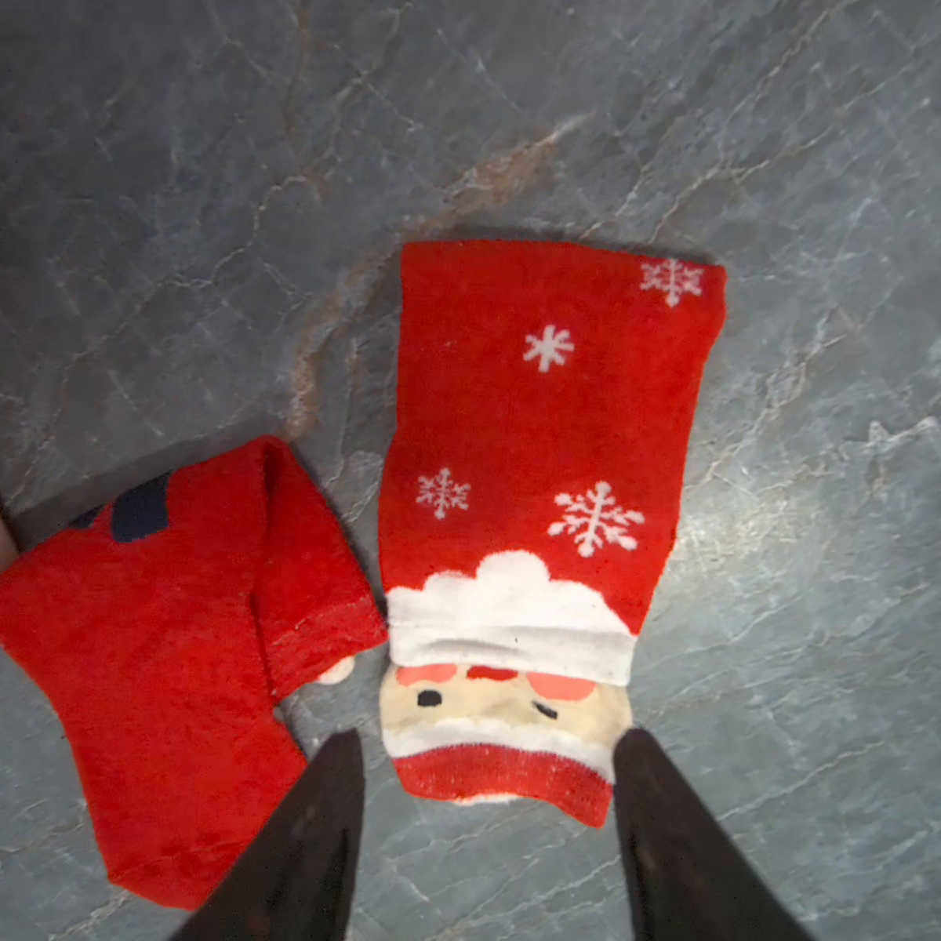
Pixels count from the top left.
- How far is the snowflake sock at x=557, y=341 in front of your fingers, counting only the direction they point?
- 2.8 in
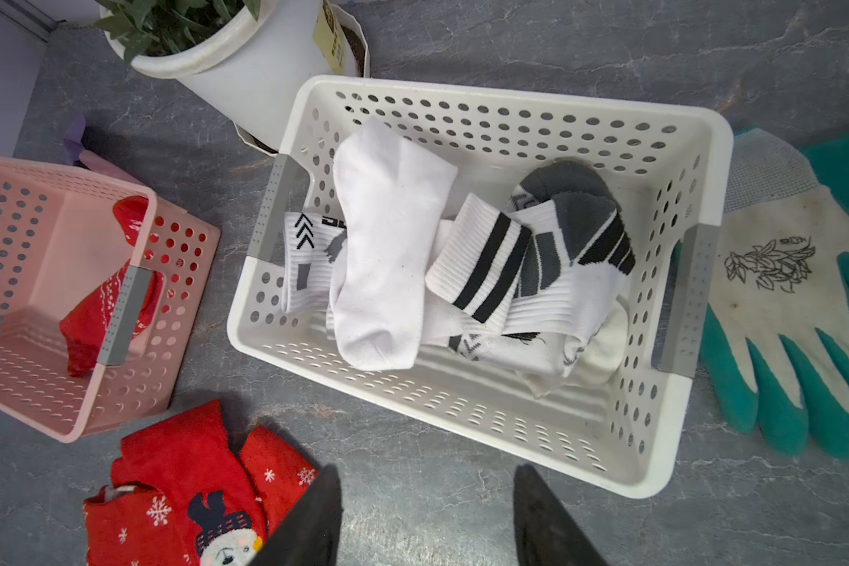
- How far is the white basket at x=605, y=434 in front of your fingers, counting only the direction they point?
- 4.5 in
